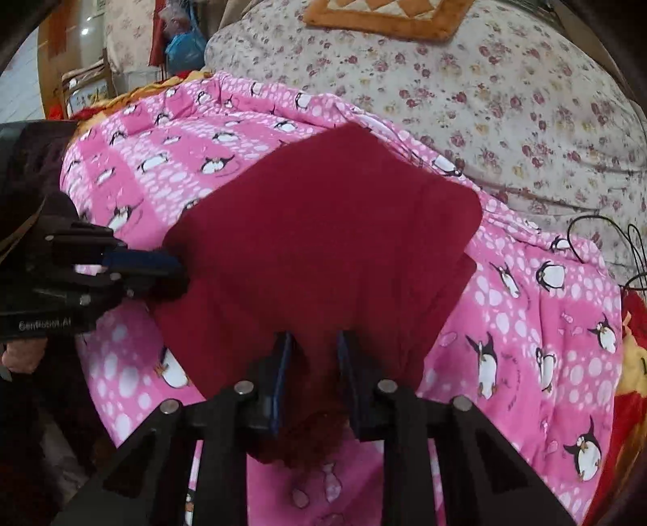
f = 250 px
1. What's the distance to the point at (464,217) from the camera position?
15.4 cm
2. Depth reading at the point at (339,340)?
10.7 cm
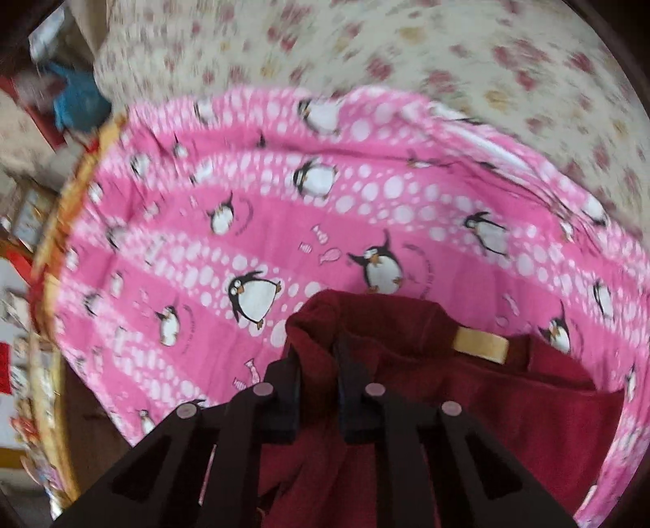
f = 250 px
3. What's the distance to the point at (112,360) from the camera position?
28.9 cm
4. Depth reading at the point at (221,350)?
23.1 cm
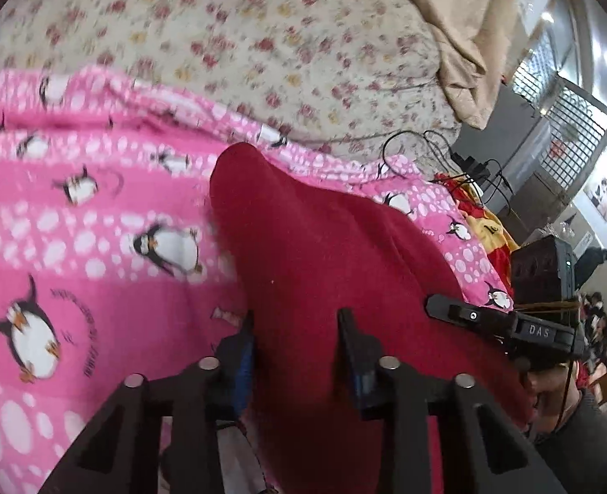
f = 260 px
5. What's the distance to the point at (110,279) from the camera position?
11.6 cm
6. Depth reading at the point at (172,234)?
16.6 cm
